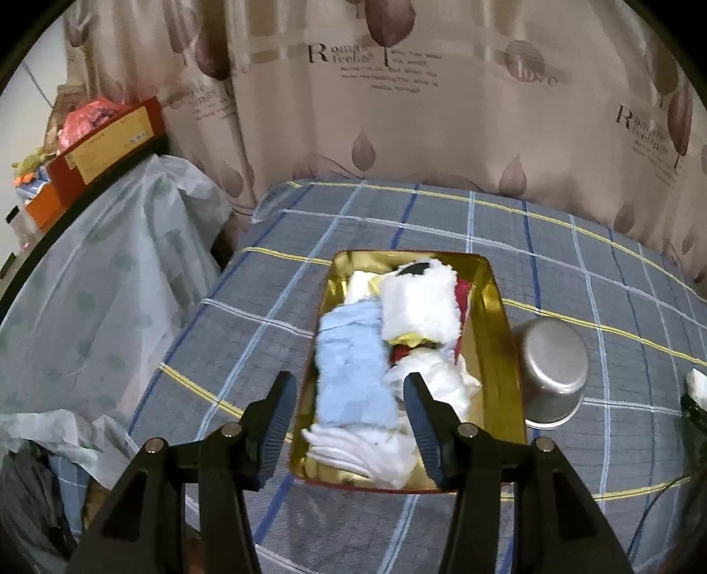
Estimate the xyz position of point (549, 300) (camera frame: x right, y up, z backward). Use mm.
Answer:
(264, 4, -287)

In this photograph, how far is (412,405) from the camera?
0.103 m

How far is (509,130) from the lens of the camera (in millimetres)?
327

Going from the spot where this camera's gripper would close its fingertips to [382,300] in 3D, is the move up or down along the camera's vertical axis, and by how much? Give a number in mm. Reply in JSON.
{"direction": "up", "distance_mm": 37}

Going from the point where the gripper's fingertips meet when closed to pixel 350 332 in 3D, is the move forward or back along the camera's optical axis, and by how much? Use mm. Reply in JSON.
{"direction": "forward", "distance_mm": 94}

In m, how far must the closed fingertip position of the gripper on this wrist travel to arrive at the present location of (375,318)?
0.097

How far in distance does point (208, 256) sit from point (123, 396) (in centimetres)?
50.8

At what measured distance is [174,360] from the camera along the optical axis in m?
0.284

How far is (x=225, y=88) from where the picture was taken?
13.12 inches

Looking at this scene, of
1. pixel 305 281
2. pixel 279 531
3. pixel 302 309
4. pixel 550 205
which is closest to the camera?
pixel 279 531

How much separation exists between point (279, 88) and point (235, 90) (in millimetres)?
83

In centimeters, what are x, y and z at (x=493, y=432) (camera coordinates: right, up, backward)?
(13.2, -11.8, -20.2)

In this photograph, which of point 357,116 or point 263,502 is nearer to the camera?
point 263,502

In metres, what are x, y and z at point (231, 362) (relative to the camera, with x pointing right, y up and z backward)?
(-0.131, -0.066, -0.279)

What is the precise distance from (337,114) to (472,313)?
423mm

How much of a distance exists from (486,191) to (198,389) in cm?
55.6

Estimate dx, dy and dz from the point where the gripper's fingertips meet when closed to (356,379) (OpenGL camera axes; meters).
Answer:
(0.006, -0.022, -0.068)

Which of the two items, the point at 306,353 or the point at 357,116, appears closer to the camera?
the point at 306,353

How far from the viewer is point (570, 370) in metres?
0.187

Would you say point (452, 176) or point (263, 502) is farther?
point (452, 176)

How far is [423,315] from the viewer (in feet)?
0.594

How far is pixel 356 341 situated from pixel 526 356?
0.159 metres

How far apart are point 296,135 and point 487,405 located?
55.2 centimetres

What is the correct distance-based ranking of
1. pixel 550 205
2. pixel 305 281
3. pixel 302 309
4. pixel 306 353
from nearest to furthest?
pixel 306 353, pixel 302 309, pixel 305 281, pixel 550 205

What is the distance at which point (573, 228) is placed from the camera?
359 mm

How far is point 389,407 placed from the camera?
185 millimetres

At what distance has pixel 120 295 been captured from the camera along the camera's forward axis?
0.514 m
